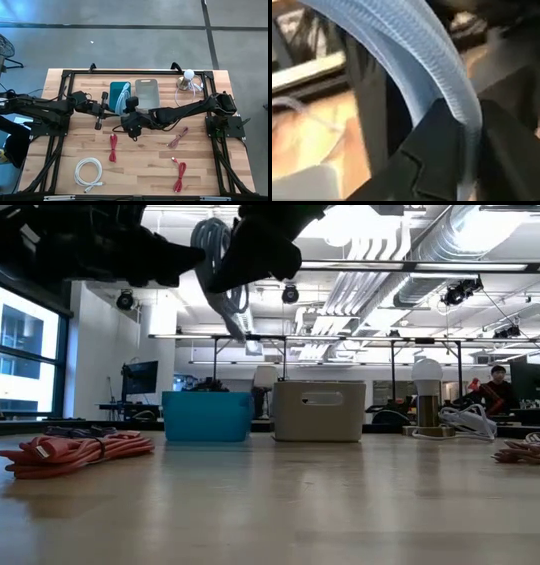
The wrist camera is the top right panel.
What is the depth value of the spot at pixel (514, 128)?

That's 8.7 cm.

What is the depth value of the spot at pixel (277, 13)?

That's 164.2 cm.

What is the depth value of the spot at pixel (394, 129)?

That's 12.4 cm.

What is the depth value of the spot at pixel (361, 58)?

That's 13.4 cm.

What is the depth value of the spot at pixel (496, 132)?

That's 8.5 cm.

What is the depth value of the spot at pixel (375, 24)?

That's 8.9 cm.

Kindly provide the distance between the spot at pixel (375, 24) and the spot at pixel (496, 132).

Around 3.5 cm, point to point.

